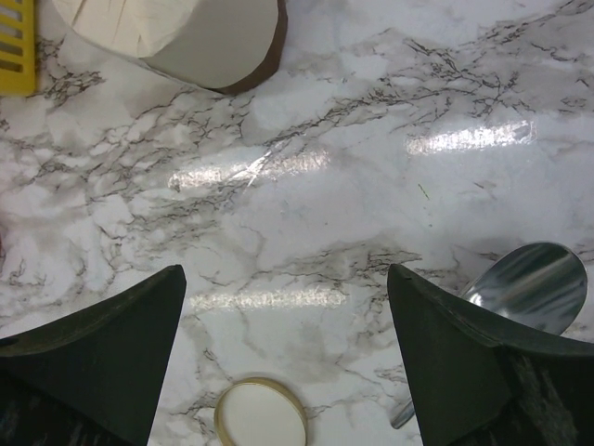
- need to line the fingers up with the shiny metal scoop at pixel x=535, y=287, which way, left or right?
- The shiny metal scoop at pixel x=535, y=287? right.
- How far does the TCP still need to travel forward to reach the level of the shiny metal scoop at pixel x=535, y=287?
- That'd be 2 cm.
